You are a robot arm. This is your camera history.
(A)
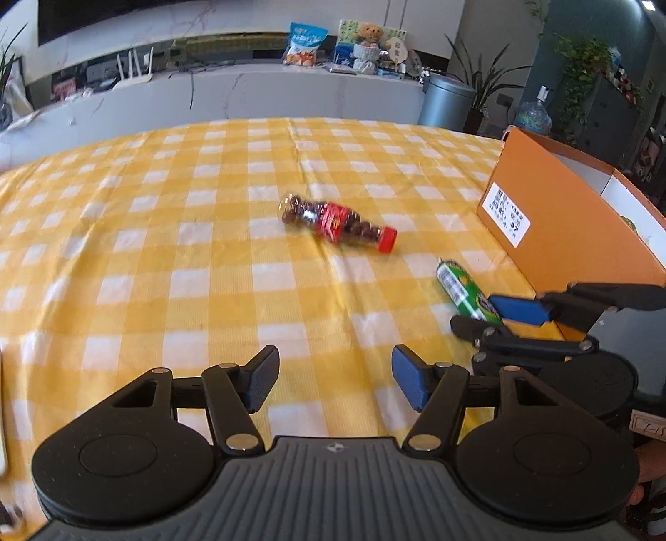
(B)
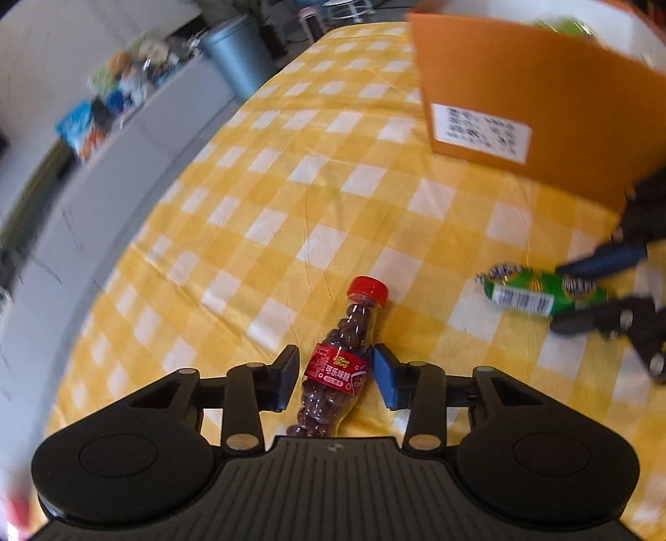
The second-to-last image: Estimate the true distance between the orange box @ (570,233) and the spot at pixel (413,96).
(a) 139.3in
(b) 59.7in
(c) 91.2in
(b) 59.7in
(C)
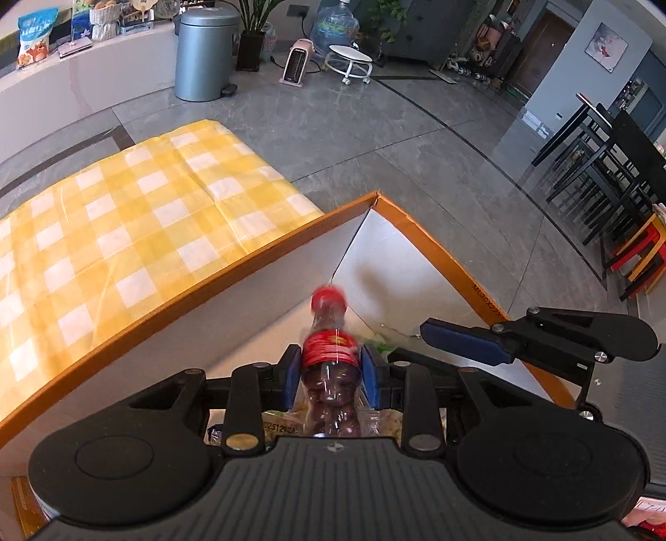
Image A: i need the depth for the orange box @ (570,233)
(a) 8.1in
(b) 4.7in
(a) 8.1in
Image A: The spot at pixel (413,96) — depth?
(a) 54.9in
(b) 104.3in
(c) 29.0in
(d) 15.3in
(a) 54.9in
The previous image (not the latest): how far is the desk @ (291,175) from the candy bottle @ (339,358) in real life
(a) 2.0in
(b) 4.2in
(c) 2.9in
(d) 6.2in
(d) 6.2in
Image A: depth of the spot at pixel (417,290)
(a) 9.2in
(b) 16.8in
(a) 9.2in
